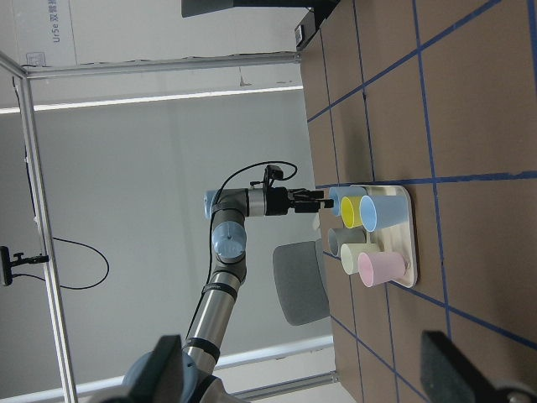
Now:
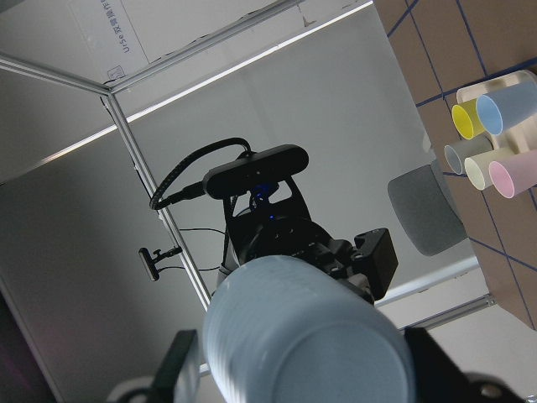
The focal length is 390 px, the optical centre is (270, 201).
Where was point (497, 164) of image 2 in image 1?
[365, 255]
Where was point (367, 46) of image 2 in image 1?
[289, 122]
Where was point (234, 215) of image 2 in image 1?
moved
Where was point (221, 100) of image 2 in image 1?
[140, 122]
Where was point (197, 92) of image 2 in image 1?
[118, 107]
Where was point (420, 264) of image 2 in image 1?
[284, 332]
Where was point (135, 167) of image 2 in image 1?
[26, 159]
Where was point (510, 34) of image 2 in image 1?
[397, 155]
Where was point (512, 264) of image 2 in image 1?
[359, 347]
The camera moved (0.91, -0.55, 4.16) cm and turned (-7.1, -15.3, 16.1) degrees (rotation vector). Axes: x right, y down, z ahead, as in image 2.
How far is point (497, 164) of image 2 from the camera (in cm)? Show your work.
Match in image 1: (365, 255)
Lens distortion: small
Corrected for the turn = (365, 255) rotated by (7.1, 15.3, -16.1) degrees = (490, 163)
Disparity in x = 490 - 497 = -7 px, too small to triangulate
Depth ≈ 73.3 cm
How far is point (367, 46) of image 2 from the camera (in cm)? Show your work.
Match in image 1: (289, 122)
Lens distortion: small
Corrected for the turn = (289, 122) rotated by (7.1, 15.3, -16.1) degrees = (366, 48)
Disparity in y = 48 - 46 = 2 px, too small to triangulate
Depth ≈ 239.1 cm
